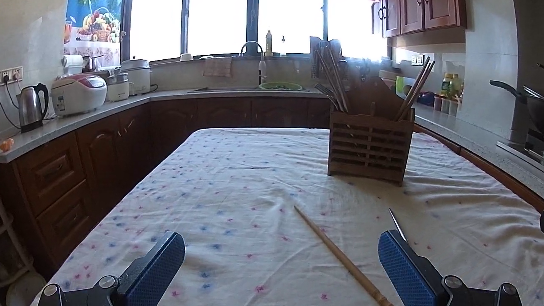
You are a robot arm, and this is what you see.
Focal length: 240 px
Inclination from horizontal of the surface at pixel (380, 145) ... 89°
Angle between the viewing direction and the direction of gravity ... 70°
